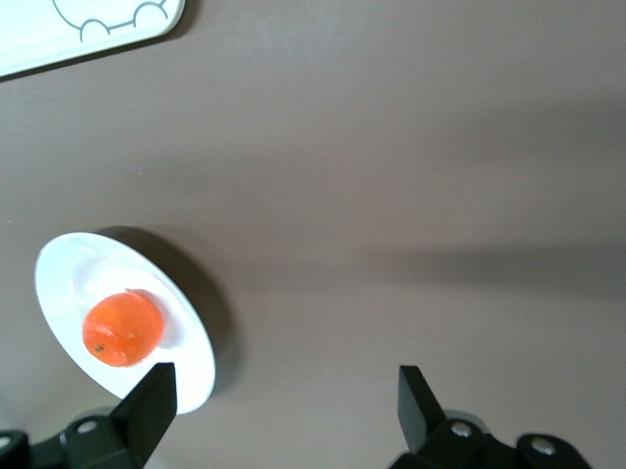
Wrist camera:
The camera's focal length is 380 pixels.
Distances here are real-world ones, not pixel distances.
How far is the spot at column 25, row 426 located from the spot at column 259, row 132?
The straight-line distance between the spot at column 25, row 426 and the spot at column 259, row 132 is 72.8 cm.
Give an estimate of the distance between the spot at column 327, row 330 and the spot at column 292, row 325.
A straight line from the spot at column 327, row 330 to the spot at column 292, row 325 would be 3.3 cm long.
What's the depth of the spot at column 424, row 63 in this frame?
Measured from the camera, the spot at column 424, row 63 is 22.6 cm away.
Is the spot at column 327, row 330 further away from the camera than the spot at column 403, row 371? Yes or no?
yes
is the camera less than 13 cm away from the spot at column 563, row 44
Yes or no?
no
